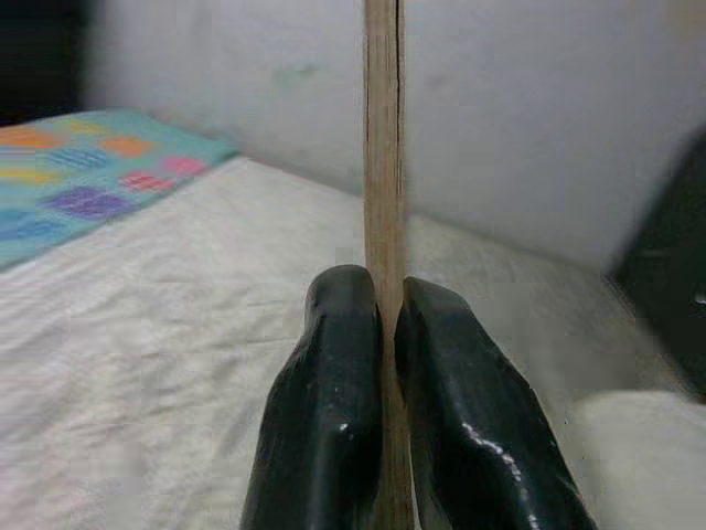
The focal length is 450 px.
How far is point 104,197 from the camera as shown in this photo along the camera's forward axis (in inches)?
37.20

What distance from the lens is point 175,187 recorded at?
3.568 ft

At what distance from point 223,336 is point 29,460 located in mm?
276

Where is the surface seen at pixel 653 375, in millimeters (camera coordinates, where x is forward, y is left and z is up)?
(914, -599, -227)

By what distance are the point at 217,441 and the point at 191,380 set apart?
103 millimetres

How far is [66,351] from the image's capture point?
575 millimetres

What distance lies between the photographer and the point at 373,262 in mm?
94

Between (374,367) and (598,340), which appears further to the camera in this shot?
(598,340)

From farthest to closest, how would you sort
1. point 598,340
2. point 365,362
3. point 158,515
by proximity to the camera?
point 598,340, point 158,515, point 365,362

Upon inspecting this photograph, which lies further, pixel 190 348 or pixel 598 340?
pixel 598 340

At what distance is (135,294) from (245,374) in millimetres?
240

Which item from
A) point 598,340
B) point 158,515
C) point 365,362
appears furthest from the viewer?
point 598,340

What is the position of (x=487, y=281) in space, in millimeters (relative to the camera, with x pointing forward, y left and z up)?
(1101, -313, -41)

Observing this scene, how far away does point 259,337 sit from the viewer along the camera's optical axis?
2.283ft

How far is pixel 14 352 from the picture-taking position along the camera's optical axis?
55.2 centimetres

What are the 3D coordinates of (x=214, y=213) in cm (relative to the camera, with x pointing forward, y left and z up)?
(101.8, 32.8, 11.5)

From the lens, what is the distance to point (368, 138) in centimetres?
9.9

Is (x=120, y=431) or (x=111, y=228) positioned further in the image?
(x=111, y=228)

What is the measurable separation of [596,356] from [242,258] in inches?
29.42

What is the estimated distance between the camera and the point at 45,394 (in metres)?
0.513

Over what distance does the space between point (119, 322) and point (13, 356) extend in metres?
0.127

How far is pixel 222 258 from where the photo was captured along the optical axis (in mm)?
866

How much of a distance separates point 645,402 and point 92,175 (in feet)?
3.803
